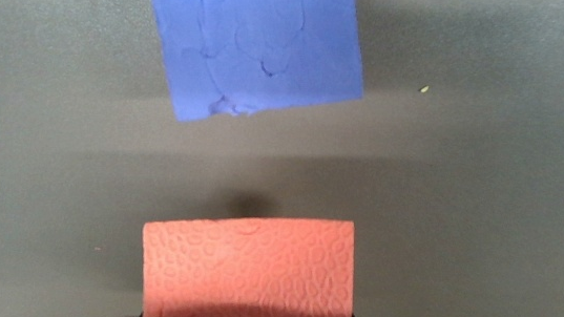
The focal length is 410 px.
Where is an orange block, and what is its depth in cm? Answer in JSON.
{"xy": [247, 296], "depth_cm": 11.2}
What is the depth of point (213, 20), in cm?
12.4
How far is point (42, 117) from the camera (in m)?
0.194
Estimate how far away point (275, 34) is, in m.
0.125
